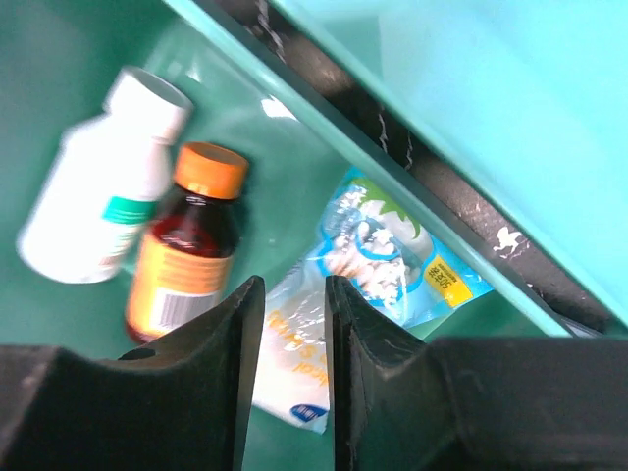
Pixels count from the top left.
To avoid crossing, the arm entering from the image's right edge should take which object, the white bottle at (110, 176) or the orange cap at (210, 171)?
The orange cap
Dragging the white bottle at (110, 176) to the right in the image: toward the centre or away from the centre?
Toward the centre
